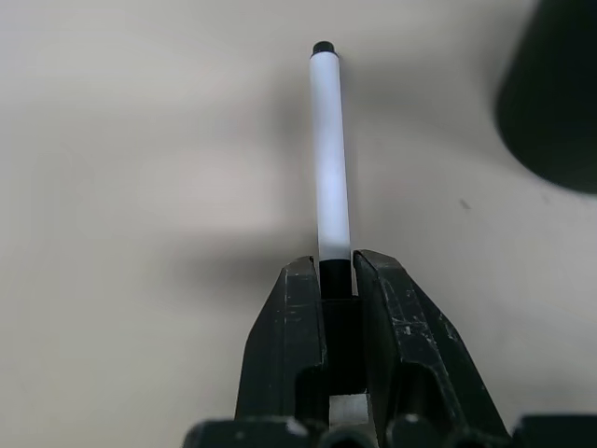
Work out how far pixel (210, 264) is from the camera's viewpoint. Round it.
5 inches
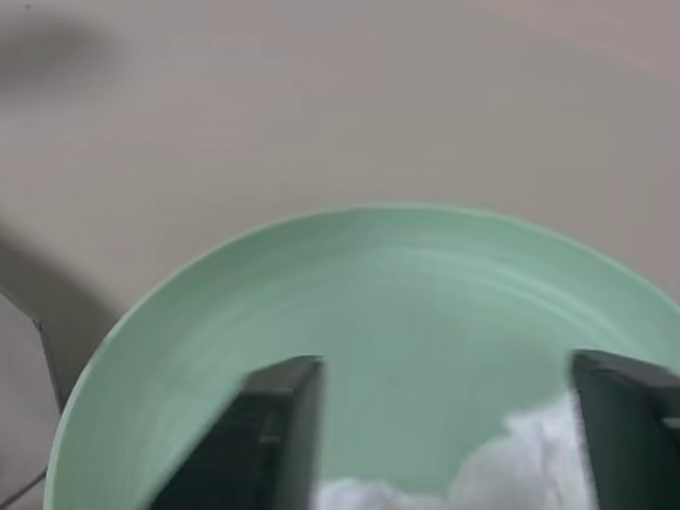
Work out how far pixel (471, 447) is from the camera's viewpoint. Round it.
7 inches
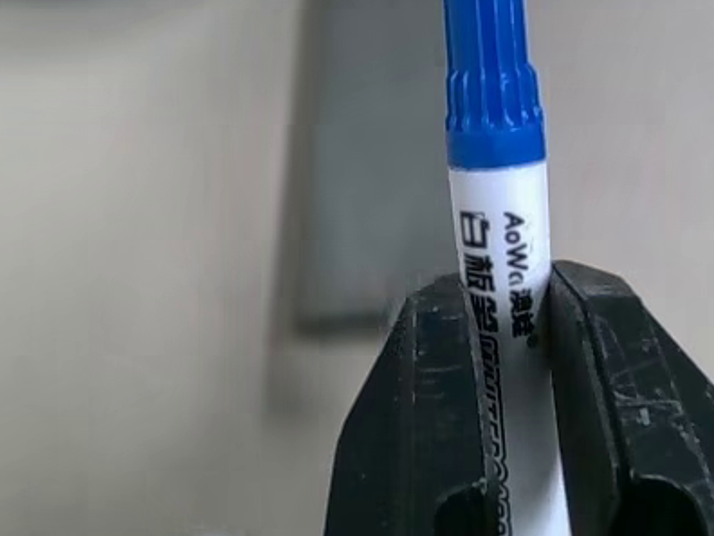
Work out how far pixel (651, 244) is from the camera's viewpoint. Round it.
8 inches
